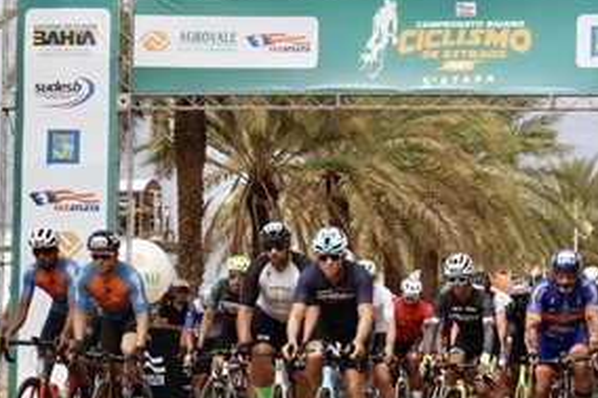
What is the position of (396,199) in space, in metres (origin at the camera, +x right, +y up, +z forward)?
(2.09, 0.00, 42.64)

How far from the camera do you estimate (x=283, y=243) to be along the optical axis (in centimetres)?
1593

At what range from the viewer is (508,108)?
25811 millimetres

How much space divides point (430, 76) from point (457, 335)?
7.62m

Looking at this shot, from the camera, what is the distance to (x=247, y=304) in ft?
51.4

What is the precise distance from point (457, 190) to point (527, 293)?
2012cm

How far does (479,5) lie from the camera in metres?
25.8

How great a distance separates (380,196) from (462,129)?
2538mm

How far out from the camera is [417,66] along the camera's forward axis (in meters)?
25.9

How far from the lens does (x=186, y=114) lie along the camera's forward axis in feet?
120

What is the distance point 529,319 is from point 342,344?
2.50 meters

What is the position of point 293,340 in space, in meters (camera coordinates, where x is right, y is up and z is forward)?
(-0.04, -1.03, 14.51)

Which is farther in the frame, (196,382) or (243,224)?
(243,224)

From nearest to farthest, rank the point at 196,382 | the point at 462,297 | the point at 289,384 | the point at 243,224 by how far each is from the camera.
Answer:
the point at 289,384 → the point at 462,297 → the point at 196,382 → the point at 243,224

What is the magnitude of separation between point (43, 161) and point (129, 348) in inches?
363

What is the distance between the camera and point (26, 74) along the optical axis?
84.0 ft

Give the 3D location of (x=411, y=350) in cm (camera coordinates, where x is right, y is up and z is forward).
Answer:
(131, -177, 2315)

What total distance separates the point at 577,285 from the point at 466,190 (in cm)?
2680

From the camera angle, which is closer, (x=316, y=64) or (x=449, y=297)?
(x=449, y=297)

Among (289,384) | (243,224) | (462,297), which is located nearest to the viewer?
(289,384)

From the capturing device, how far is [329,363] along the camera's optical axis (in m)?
14.5

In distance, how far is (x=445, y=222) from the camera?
142 feet

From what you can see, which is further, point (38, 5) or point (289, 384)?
point (38, 5)
